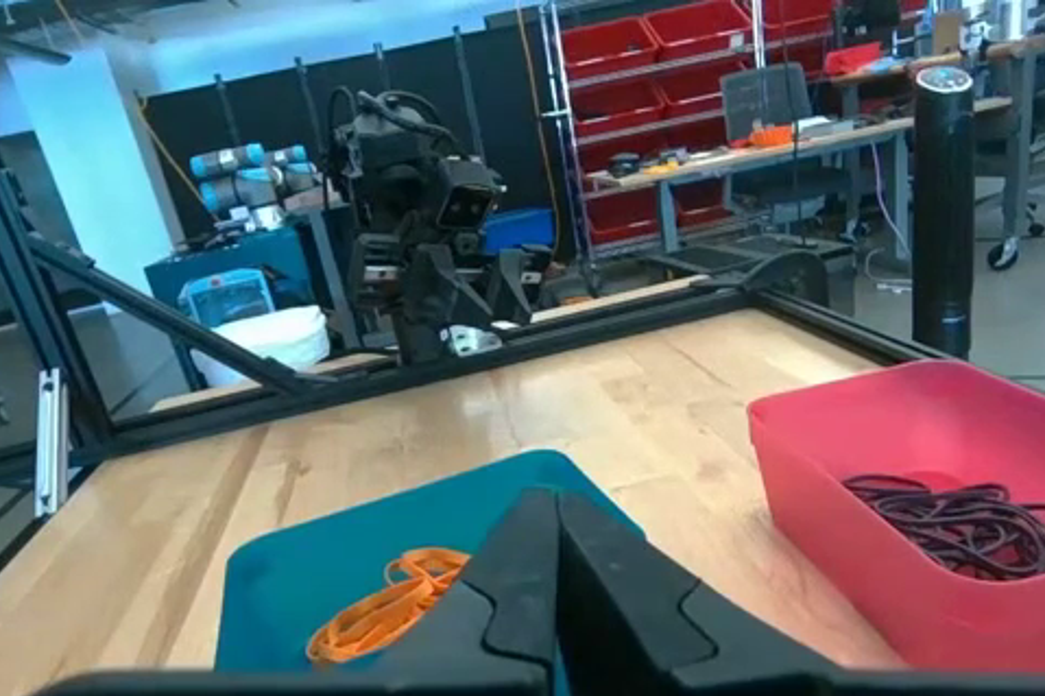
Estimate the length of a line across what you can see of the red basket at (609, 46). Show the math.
Physical size ≈ 44.5 cm
Edges: (563, 56), (653, 38)
Size in the image = √((653 − 563)² + (56 − 38)²) = 92 px
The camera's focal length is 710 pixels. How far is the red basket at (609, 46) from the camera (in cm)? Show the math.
Distance = focal length × physical size / size in the image = 710 × 44.5 / 92 = 343.4 cm
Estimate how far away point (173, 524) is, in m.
0.568
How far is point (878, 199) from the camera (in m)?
3.489
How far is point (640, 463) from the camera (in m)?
0.506
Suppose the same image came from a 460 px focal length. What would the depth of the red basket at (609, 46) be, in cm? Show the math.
Distance = focal length × physical size / size in the image = 460 × 44.5 / 92 = 222.5 cm
